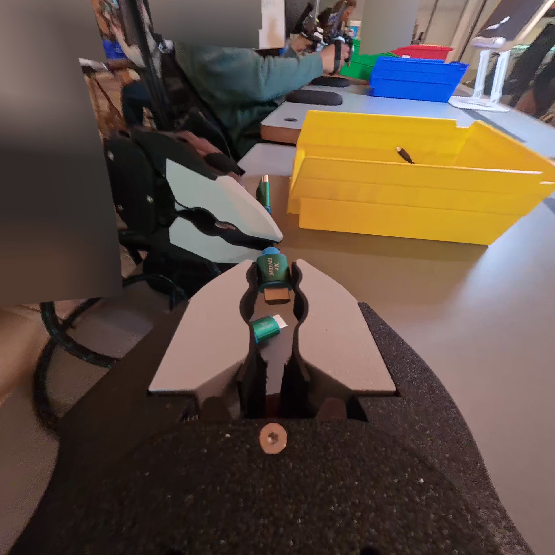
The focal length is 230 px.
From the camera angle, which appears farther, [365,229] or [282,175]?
[282,175]

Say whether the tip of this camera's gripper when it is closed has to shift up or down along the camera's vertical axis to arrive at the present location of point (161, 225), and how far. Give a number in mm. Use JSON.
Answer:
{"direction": "up", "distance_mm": 35}

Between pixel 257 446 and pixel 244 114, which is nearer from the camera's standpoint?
pixel 257 446

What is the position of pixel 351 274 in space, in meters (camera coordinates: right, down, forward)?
(0.087, -0.003, 0.275)

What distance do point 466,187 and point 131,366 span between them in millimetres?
340

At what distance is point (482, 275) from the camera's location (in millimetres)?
282

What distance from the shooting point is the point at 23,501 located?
0.14 m

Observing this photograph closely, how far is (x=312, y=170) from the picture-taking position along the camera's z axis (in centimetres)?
26.2

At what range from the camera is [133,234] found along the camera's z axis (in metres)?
0.26

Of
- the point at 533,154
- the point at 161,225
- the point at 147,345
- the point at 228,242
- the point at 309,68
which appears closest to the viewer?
the point at 147,345

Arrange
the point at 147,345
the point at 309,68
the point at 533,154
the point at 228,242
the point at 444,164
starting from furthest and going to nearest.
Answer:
the point at 309,68, the point at 444,164, the point at 533,154, the point at 228,242, the point at 147,345

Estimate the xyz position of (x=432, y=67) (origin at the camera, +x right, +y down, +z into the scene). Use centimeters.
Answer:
(51.4, -69.7, 77.2)

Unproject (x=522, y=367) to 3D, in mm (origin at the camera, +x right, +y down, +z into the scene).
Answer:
(215, 79, 204)

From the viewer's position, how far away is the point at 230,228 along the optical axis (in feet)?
0.64

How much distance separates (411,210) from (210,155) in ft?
0.80

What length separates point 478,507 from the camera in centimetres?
4.4

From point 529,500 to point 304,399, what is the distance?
14.8 centimetres

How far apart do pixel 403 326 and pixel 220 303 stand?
20.3 cm

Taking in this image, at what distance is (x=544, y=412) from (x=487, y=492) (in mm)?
221

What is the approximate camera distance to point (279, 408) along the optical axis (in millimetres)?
175

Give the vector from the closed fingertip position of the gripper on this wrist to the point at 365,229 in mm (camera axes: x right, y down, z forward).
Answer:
(123, -58, 178)

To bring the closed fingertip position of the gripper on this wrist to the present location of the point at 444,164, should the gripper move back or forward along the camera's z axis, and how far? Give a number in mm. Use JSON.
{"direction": "forward", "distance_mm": 280}

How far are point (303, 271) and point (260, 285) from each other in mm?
28

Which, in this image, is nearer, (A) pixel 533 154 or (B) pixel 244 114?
(A) pixel 533 154

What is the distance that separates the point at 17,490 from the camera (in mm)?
140

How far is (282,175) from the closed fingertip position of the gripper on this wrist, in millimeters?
361

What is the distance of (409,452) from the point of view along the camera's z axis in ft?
0.16
